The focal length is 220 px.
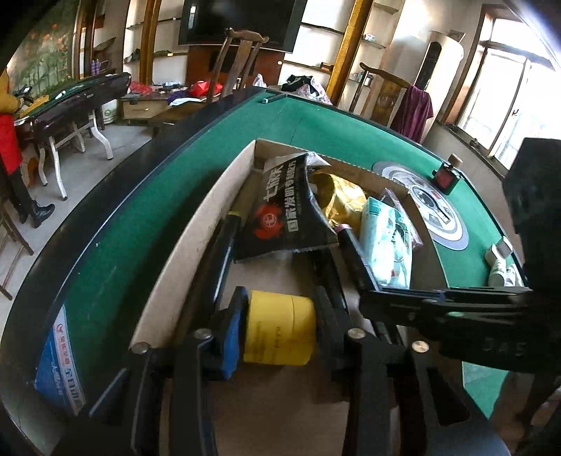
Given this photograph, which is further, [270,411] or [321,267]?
[321,267]

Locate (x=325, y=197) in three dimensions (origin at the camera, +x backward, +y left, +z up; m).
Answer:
(-0.192, -0.041, 0.035)

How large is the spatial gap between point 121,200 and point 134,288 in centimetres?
9.5

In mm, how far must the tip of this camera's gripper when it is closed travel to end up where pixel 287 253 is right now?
45

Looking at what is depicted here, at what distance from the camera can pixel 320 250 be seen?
0.16 meters

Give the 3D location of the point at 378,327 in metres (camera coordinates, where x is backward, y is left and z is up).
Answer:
(-0.123, -0.065, -0.060)

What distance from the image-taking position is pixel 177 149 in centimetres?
23.9

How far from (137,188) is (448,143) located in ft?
7.09

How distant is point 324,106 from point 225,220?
0.60 m

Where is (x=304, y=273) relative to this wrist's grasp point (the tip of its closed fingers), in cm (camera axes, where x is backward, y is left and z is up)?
(-3.1, -1.9, 0.6)

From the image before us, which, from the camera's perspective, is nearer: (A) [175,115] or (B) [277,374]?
(B) [277,374]

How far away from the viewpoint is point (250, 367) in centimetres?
11.0

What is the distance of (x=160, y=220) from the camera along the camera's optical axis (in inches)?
6.71

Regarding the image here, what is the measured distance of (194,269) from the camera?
138 millimetres

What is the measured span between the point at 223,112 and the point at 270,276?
1.138ft

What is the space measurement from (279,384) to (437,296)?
0.12 metres

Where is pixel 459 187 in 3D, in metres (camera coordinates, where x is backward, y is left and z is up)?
(-0.475, -0.550, 0.149)

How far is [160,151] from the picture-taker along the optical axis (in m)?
0.23

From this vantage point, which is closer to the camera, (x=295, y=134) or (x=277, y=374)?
(x=277, y=374)

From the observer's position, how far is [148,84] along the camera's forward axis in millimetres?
1745

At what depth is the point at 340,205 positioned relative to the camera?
18.5 centimetres

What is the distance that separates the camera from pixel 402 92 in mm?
950

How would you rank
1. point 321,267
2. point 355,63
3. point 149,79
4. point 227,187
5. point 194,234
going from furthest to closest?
1. point 149,79
2. point 355,63
3. point 227,187
4. point 321,267
5. point 194,234

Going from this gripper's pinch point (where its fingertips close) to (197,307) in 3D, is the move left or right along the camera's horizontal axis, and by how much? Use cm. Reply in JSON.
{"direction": "left", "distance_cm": 4.8}

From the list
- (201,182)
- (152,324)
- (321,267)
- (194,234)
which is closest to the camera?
(152,324)

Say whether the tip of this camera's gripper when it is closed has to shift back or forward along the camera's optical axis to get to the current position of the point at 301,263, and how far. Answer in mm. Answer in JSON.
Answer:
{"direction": "forward", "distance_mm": 36}

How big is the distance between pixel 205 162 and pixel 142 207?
9.8 centimetres
